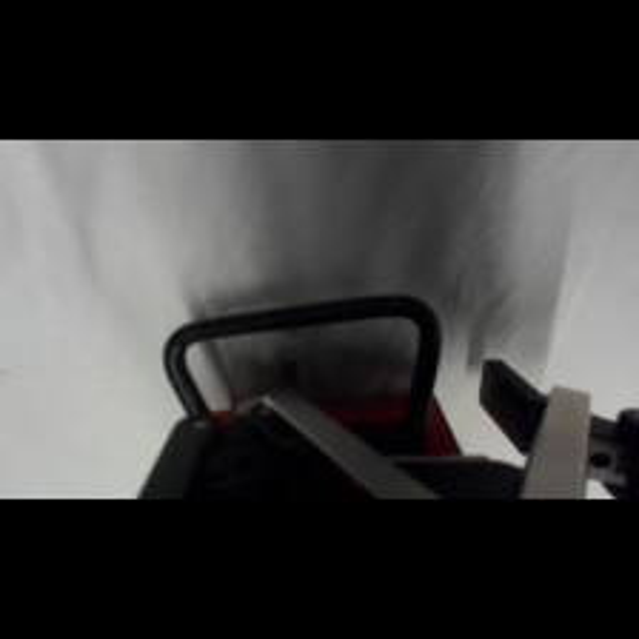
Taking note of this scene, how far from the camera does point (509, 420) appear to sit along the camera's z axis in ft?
0.412

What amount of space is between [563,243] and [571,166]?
30 mm

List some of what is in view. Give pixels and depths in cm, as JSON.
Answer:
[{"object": "dark loop handle", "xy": [306, 312], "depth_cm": 14.2}]

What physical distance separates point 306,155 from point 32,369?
0.167 metres

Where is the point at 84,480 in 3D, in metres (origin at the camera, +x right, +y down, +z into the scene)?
(-0.137, 0.091, 0.200)

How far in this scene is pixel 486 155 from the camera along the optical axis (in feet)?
0.429

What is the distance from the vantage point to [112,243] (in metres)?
0.145

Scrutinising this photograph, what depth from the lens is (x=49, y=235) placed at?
144 mm

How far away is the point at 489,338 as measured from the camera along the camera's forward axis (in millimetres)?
161

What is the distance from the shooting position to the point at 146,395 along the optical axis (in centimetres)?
17.6

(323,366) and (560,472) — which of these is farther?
(323,366)

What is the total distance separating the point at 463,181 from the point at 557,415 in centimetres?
9.0

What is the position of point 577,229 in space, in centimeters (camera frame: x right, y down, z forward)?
(10.5, -3.9, 14.1)

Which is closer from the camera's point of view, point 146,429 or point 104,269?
point 104,269

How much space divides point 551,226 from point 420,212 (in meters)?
0.054

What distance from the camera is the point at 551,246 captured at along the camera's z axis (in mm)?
144

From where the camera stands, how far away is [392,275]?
15.0cm

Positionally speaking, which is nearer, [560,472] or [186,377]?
[560,472]
